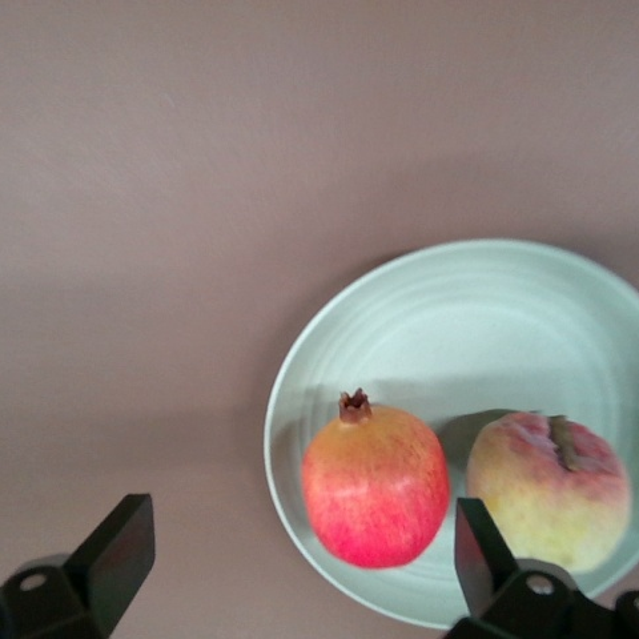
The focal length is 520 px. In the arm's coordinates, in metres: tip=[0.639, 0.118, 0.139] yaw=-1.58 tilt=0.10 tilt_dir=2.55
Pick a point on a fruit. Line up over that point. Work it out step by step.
Fruit: pixel (373, 466)
Where the gripper would land: (333, 382)
Offset right in the image ≈ 0.022 m
Offset up in the image ≈ -0.019 m
Image right, in the arm's axes = (cos(yaw), sin(yaw)) = (cos(-1.58), sin(-1.58)) = (-0.009, -1.000)
Image up, in the arm's axes = (-sin(yaw), cos(yaw)) = (1.000, -0.009)
Move = offset right · image right + offset up · image up = 0.022 · (-0.009, -1.000) + (-0.019) · (1.000, -0.009) = (-0.019, -0.022) m
Target = tip + move = (0.639, 0.118) + (-0.019, -0.022) = (0.620, 0.096) m
Distance to move = √((-0.019)² + (-0.022)²) = 0.029 m
Lined up before moving (within 0.02 m)? 0.029 ≥ 0.02, so no
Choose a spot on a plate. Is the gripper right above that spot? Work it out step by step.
Plate: pixel (455, 332)
Where the gripper would land: (333, 382)
Offset right in the image ≈ 0.069 m
Offset up in the image ≈ 0.028 m
Image right, in the arm's axes = (cos(yaw), sin(yaw)) = (cos(-1.58), sin(-1.58)) = (-0.009, -1.000)
Image up, in the arm's axes = (-sin(yaw), cos(yaw)) = (1.000, -0.009)
Move = offset right · image right + offset up · image up = 0.069 · (-0.009, -1.000) + 0.028 · (1.000, -0.009) = (0.027, -0.069) m
Target = tip + move = (0.639, 0.118) + (0.027, -0.069) = (0.666, 0.049) m
Distance to move = √(0.027² + (-0.069)²) = 0.074 m
Lined up (within 0.02 m)? 0.074 ≥ 0.02, so no
